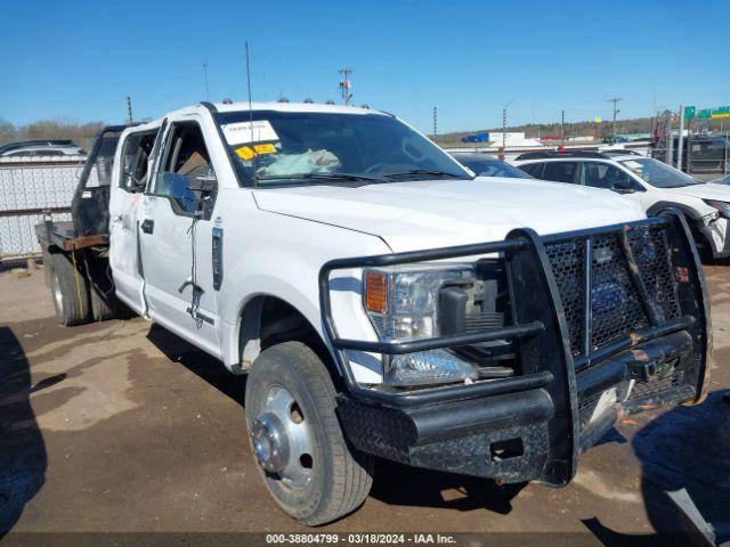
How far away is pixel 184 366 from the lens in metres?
5.92

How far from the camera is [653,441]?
4145 mm

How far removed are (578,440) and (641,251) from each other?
1164 millimetres

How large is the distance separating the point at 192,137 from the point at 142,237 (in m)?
0.86

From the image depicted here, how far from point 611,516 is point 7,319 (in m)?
7.43

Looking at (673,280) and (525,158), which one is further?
(525,158)

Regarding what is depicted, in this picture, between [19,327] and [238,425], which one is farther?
[19,327]

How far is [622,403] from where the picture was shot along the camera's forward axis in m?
3.03

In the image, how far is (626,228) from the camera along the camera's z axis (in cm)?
304

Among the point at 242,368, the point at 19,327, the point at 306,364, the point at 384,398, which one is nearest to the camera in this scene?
the point at 384,398

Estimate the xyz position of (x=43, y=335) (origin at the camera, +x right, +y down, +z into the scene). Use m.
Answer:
(-3.55, 0.69, 7.23)

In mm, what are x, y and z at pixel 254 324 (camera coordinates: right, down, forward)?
(-621, 286, 3691)

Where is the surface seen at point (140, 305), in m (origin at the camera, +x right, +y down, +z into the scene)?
(-1.78, 0.26, 5.19)

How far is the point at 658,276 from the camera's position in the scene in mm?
3291

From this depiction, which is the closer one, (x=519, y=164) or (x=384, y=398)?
(x=384, y=398)

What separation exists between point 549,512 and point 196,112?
3267 mm

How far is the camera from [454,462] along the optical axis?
2.49m

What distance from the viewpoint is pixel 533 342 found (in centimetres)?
253

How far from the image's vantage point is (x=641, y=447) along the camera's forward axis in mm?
4070

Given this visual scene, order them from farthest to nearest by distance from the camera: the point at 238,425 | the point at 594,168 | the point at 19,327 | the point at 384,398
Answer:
the point at 594,168 > the point at 19,327 > the point at 238,425 > the point at 384,398

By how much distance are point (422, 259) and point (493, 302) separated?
1.39ft

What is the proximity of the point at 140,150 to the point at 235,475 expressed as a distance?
319 cm

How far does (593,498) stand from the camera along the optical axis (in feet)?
11.5
